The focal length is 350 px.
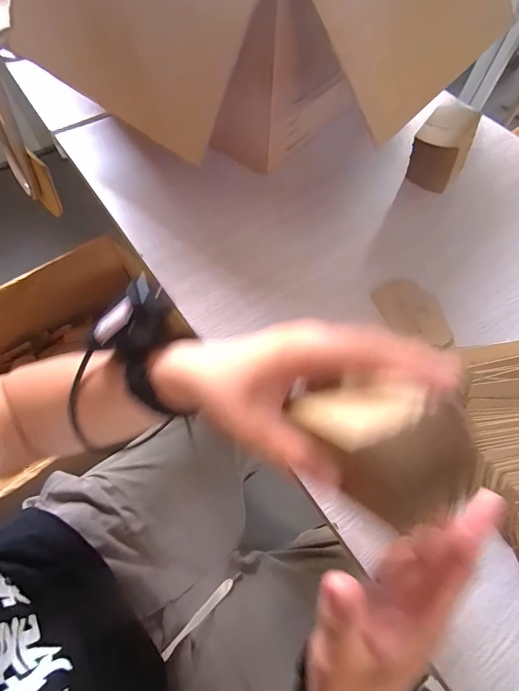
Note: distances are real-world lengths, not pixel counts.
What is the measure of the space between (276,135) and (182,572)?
588 millimetres

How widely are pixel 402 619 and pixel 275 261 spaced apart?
35.9 cm

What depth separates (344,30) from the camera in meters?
0.455

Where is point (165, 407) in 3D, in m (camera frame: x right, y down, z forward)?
(-0.072, 0.047, 0.271)

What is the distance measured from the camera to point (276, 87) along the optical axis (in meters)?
0.421

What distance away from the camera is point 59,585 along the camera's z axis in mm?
411

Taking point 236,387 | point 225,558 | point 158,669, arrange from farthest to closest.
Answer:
1. point 225,558
2. point 158,669
3. point 236,387

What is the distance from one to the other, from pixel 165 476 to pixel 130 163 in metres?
0.442

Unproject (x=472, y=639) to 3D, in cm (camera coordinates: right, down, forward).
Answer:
(16.8, 23.2, 27.8)

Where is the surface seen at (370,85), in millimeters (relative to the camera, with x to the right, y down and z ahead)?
(167, -393, 533)

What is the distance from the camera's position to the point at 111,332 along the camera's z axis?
0.857 feet

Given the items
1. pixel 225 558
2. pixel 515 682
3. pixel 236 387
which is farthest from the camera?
pixel 225 558

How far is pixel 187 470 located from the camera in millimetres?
512

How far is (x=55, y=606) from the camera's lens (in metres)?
0.400

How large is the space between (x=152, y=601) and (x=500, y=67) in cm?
200.5

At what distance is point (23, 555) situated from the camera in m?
0.411

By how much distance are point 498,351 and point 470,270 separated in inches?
4.72

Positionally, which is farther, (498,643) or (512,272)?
(512,272)

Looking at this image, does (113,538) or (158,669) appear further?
(113,538)

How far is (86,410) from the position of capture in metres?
0.310

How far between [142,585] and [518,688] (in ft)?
1.248

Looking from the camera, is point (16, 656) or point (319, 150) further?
point (319, 150)

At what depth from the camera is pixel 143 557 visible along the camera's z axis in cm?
45.0
